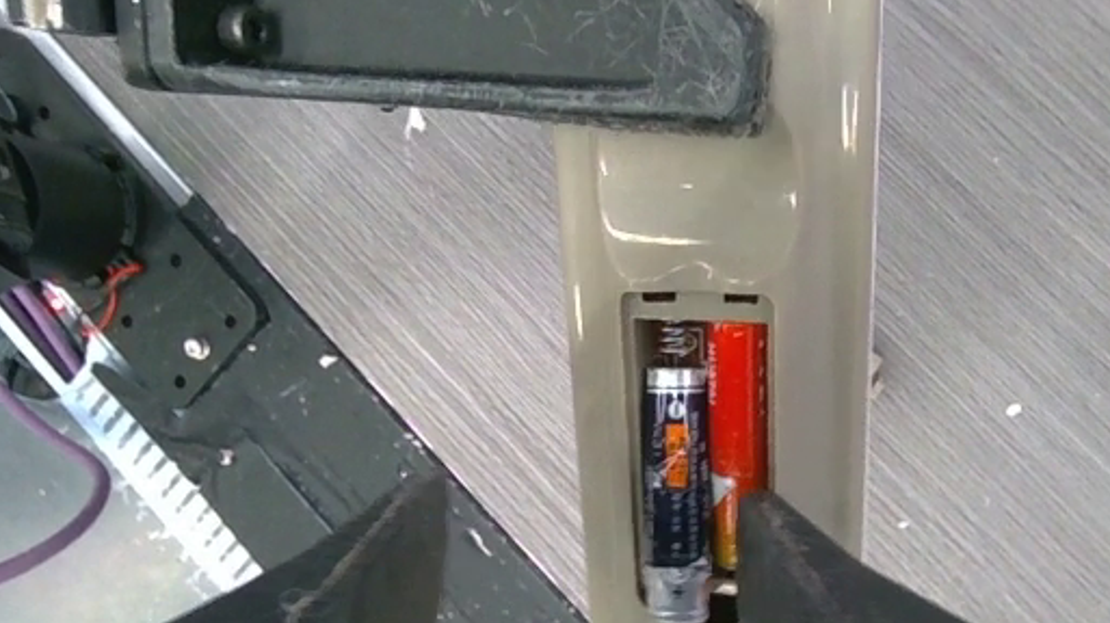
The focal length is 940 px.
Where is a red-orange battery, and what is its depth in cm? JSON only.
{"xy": [738, 338], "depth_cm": 14.3}
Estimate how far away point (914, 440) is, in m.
0.373
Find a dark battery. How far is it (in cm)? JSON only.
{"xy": [674, 446], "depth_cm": 15.1}
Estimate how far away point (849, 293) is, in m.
0.139
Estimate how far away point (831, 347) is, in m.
0.141
